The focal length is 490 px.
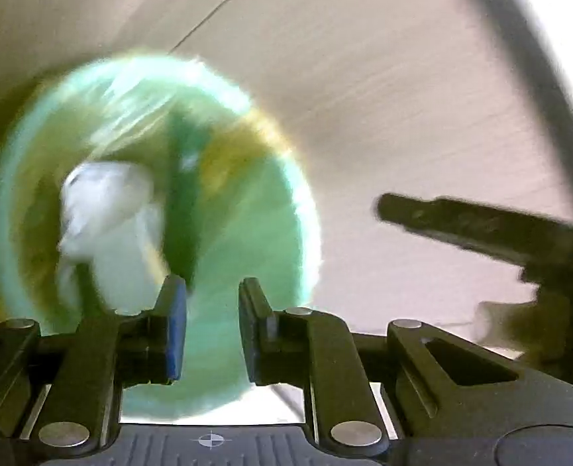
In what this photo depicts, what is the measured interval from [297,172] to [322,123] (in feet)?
0.187

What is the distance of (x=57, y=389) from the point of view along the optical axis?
7.2 cm

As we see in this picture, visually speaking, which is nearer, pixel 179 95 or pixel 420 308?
pixel 179 95

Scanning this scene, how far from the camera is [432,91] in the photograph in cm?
39.9

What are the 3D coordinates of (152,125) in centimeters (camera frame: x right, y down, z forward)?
(-12.7, -10.2, 45.4)

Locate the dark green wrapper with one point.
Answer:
[183,170]

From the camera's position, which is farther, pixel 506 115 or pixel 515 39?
pixel 506 115

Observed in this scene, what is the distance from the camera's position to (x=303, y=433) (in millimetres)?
66

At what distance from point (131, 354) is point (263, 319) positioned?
0.032 metres

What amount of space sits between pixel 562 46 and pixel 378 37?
6.12 inches

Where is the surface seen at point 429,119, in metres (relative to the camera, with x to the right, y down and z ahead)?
(0.129, -0.096, 0.421)

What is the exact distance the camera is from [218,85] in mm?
465

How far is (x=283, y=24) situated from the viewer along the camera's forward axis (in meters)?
0.421

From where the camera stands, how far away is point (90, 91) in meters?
0.384

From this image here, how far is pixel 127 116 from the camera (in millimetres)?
430

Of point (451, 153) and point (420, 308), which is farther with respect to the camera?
point (420, 308)

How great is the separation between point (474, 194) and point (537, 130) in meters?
0.096

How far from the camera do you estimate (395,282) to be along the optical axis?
58.1cm
